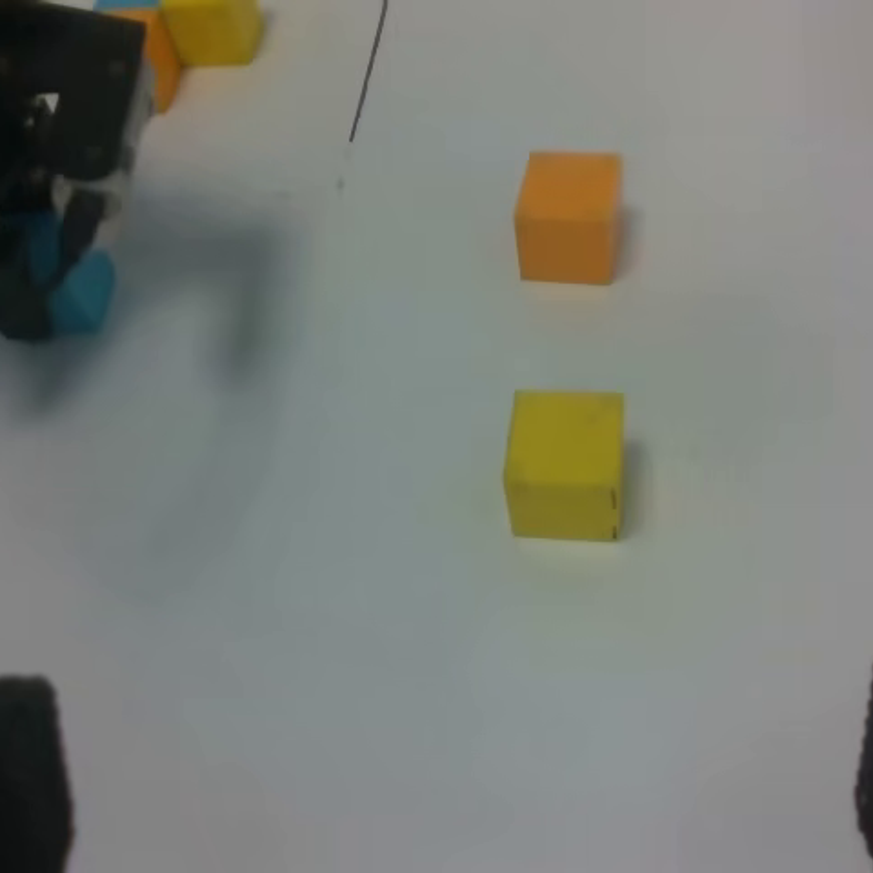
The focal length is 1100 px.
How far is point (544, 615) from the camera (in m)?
0.39
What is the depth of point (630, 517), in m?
0.41
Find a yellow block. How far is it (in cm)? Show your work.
Position in the image: (564, 455)
Opposite edges: (561, 539), (565, 393)
Size in pixels = √((565 − 561)² + (539 − 393)²) = 146 px
Physical size ≈ 5.3 cm
Distance from the camera = focal length × physical size / size in pixels = 1100 × 5.3 / 146 = 39.9 cm
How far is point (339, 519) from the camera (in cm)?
42.2
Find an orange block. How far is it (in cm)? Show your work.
Position in the image: (571, 191)
Opposite edges: (564, 280), (571, 153)
Size in pixels = √((571 − 564)² + (280 − 153)²) = 127 px
Physical size ≈ 5.3 cm
Distance from the camera = focal length × physical size / size in pixels = 1100 × 5.3 / 127 = 45.9 cm
